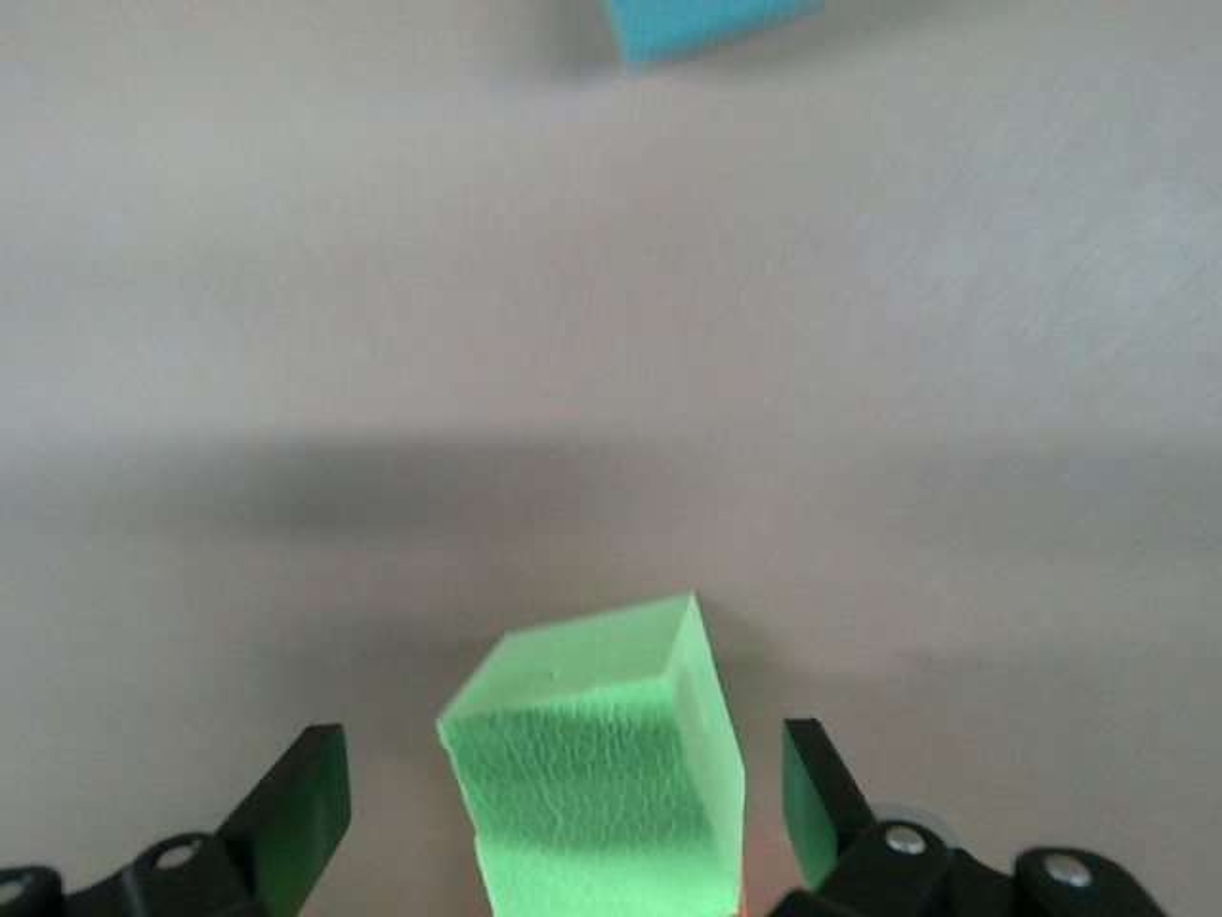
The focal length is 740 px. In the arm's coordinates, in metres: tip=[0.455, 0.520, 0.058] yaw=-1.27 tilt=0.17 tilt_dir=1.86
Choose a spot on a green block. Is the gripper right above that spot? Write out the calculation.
Green block: pixel (596, 767)
Going straight down, the gripper lands at: (567, 730)
Offset right in the image ≈ 0.008 m
Offset up in the image ≈ -0.004 m
Image right, in the arm's axes = (cos(yaw), sin(yaw)) = (cos(-1.27), sin(-1.27)) = (0.296, -0.955)
Image up, in the arm's axes = (-sin(yaw), cos(yaw)) = (0.955, 0.296)
Move = offset right × image right + offset up × image up = 0.008 × (0.296, -0.955) + (-0.004) × (0.955, 0.296) = (-0.001, -0.009) m
Target = tip + move = (0.455, 0.520) + (-0.001, -0.009) = (0.454, 0.511) m
Length of the move = √((-0.001)² + (-0.009)²) = 0.009 m
Lined up (within 0.02 m)? 0.009 < 0.02, so yes
